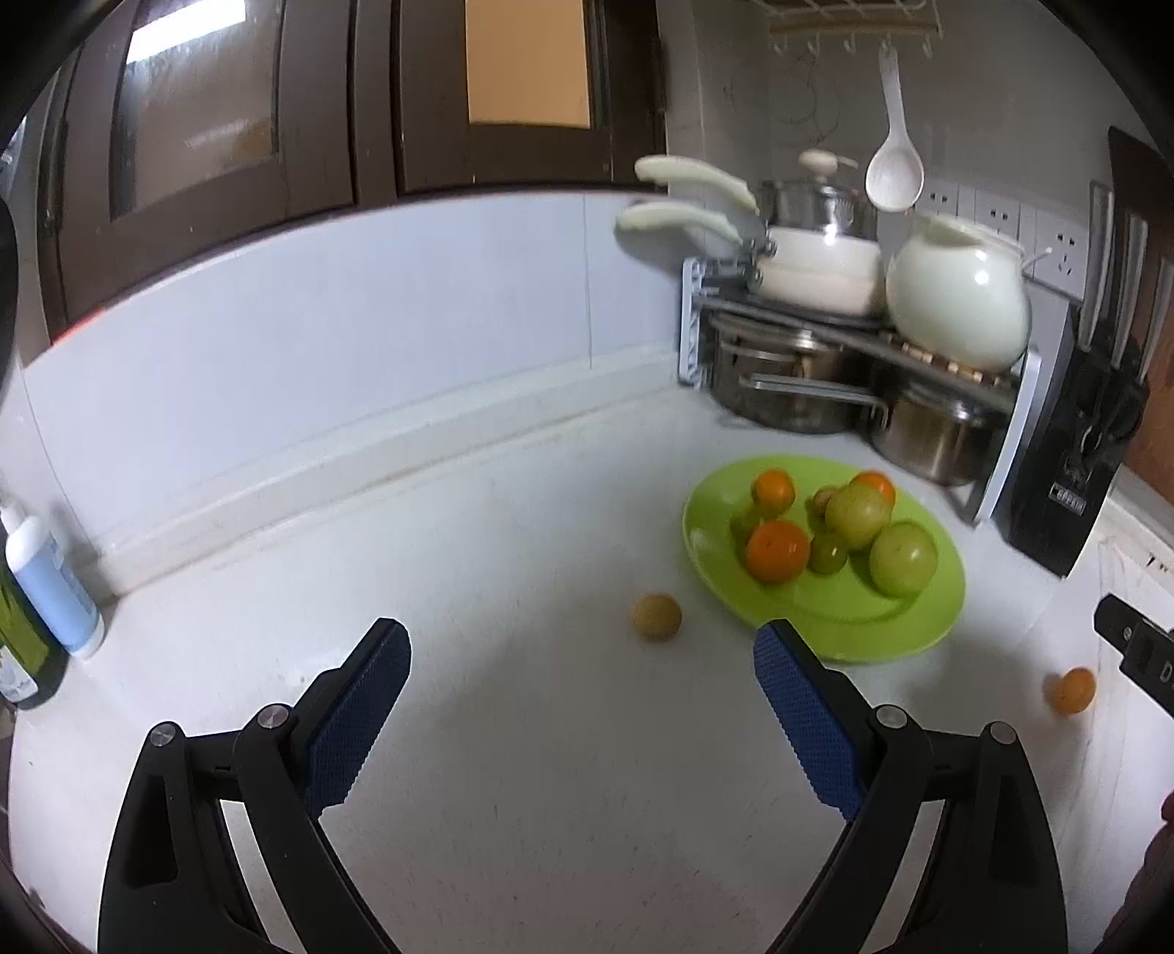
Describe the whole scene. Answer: A white kitchen counter holds a green plate of orange and green fruit, with a few more items lying loose nearby. Behind it, pots and pans are stacked on a rack beside a black knife holder, and a white spoon hangs on the wall. Two dark gripper fingers with blue pads reach in from the bottom.
Guess how far the green plate at (842, 616) is from the lens. Answer in mm. Answer: approx. 240 millimeters
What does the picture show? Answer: A gripper over a white kitchen counter with fruit, cookware and knives.
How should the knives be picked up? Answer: By their handles, carefully.
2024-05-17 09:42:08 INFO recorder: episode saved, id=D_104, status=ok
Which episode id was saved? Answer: The saved episode id was D_104.
